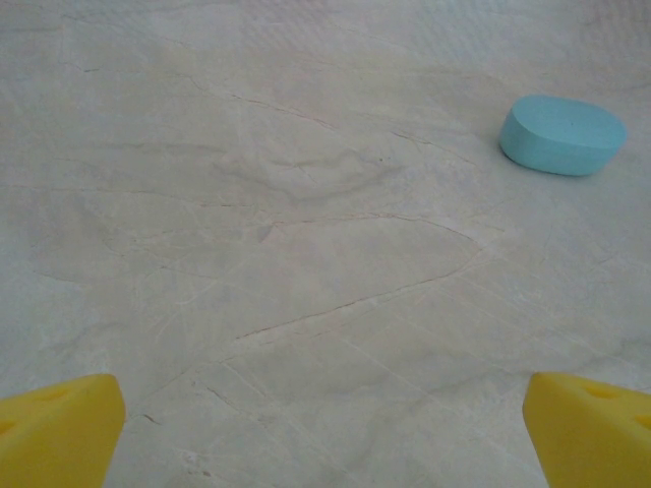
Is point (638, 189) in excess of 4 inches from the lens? yes
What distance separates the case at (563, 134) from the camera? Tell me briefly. That's 8.0 inches.
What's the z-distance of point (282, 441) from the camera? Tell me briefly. Maybe 5.3 inches.
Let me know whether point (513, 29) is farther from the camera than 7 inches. yes
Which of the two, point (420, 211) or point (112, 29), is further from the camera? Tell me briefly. It would be point (112, 29).
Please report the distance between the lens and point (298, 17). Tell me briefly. It's roughly 12.4 inches from the lens.
